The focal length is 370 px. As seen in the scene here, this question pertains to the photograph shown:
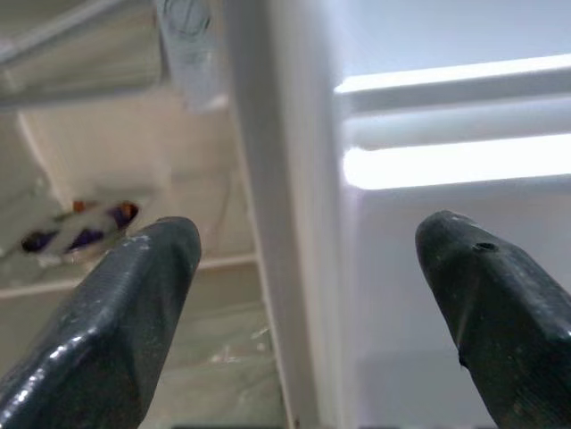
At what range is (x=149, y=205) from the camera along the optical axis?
51.8cm

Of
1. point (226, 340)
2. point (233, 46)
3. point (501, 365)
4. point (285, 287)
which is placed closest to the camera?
point (501, 365)

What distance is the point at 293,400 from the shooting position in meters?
0.353

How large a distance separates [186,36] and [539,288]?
0.306 m

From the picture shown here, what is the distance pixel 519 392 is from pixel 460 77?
0.366 ft

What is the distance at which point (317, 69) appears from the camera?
5.27 inches

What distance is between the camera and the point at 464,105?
13.9 cm

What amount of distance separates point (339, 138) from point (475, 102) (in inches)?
2.12

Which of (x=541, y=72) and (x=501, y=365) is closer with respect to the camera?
(x=501, y=365)

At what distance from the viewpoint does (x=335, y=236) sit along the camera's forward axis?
0.164 meters

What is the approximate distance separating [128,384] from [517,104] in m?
0.156

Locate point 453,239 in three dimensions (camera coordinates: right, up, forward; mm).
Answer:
(40, -6, 86)

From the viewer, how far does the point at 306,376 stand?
0.335 metres

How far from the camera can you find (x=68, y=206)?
2.088 ft

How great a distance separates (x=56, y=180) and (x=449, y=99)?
0.673 m

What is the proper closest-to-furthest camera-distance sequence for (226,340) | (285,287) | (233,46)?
(233,46) < (285,287) < (226,340)

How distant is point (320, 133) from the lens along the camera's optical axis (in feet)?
0.478

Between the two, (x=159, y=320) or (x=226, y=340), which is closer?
(x=159, y=320)

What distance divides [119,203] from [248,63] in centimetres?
43.1

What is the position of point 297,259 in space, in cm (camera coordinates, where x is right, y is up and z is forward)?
(0.7, -3.4, 26.7)

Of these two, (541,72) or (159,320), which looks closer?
(159,320)

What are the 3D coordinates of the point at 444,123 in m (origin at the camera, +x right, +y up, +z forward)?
(0.062, 0.036, 0.143)

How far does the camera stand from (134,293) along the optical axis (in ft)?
0.207
